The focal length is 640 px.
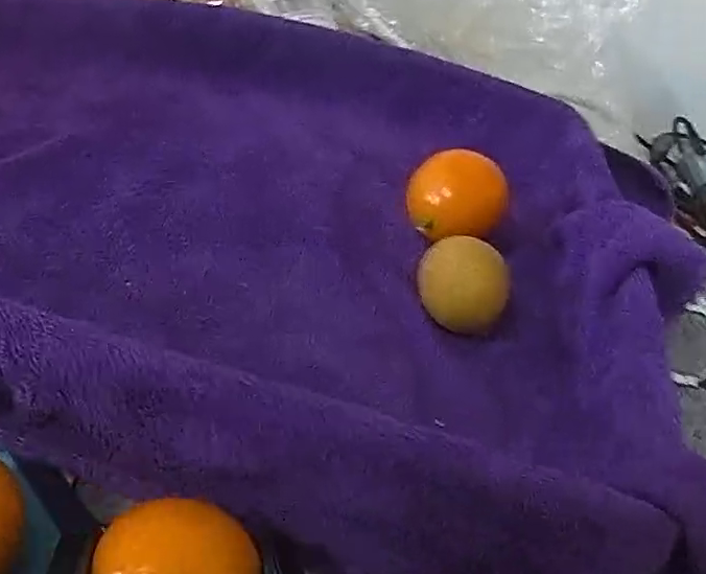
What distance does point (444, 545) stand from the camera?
113 millimetres

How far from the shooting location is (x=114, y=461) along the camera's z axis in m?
0.117

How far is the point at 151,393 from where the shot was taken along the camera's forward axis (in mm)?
107

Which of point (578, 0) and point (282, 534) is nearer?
point (282, 534)

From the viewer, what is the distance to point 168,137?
228mm

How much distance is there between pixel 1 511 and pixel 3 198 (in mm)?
122

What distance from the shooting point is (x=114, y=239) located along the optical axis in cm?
17.7

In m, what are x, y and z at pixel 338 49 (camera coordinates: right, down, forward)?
(-0.001, -0.102, 0.265)

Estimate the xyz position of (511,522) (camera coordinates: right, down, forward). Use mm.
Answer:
(31, 41, 110)

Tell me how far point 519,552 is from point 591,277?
9.9 centimetres

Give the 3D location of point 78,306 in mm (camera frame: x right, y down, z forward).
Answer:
(-71, 4, 156)

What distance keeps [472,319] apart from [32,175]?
0.146 meters

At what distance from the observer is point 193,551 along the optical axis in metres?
0.095

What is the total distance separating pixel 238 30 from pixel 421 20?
0.339ft

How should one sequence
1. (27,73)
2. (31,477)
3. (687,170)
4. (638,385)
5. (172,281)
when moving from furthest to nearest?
(687,170) → (27,73) → (172,281) → (638,385) → (31,477)

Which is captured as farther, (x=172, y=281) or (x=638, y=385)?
(x=172, y=281)

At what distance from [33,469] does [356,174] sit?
0.155m

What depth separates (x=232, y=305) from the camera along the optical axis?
0.168 metres

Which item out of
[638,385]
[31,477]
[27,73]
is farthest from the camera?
[27,73]

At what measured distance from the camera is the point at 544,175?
0.837 feet

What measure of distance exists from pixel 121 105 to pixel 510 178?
0.159 m

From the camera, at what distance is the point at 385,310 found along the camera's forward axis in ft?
0.593

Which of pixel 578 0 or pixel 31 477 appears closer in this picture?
pixel 31 477
